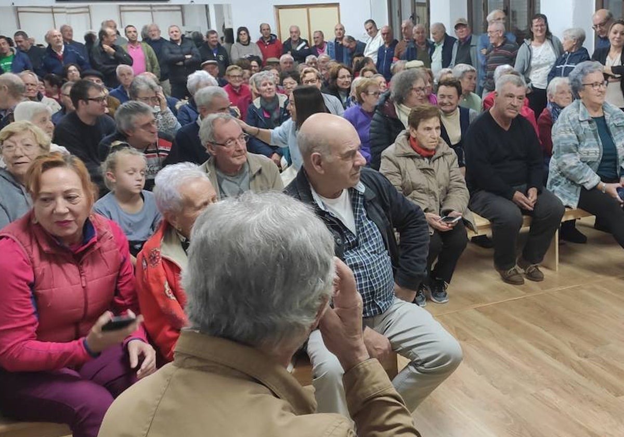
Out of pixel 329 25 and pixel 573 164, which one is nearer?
pixel 573 164

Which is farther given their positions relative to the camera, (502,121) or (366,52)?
(366,52)

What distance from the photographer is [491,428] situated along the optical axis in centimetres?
237

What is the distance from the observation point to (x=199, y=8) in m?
12.9

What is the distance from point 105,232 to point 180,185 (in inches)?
11.3

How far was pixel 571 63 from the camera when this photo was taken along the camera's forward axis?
256 inches

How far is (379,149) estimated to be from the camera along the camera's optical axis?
4.02m

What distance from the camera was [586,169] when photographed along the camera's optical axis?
3885 millimetres

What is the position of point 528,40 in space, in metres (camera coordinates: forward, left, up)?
(7.26, -2.51, 2.06)

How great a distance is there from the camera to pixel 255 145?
15.7 feet

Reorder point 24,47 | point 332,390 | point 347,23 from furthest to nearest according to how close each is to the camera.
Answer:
point 347,23
point 24,47
point 332,390

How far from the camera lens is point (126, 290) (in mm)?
2104

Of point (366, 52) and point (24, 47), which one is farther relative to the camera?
point (366, 52)

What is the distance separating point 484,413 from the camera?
247cm

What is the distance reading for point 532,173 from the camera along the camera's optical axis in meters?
3.94

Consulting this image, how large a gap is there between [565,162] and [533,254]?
0.63m

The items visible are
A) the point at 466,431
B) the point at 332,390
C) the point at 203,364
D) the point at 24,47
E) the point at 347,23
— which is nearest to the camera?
the point at 203,364

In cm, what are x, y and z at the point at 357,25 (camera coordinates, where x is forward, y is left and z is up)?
(1301, -95, 402)

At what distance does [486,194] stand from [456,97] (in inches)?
29.9

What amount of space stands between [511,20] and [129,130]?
6.97 metres

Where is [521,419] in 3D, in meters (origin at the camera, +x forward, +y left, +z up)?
(2.41, -0.81, -0.77)

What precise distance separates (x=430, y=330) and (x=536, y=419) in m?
0.64

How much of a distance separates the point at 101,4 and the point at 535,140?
10.5 metres
